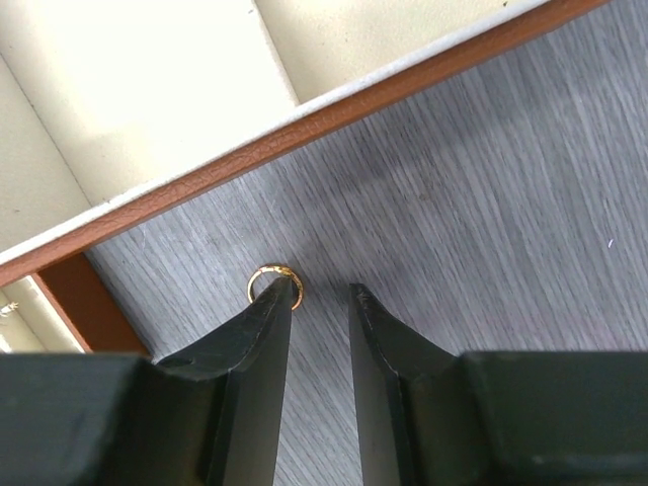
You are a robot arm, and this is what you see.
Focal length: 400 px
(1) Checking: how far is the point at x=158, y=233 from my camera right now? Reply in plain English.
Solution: Close to 147mm.
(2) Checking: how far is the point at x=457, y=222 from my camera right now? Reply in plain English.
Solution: Close to 144mm.
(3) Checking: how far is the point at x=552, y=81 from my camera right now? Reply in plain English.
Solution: Close to 131mm.
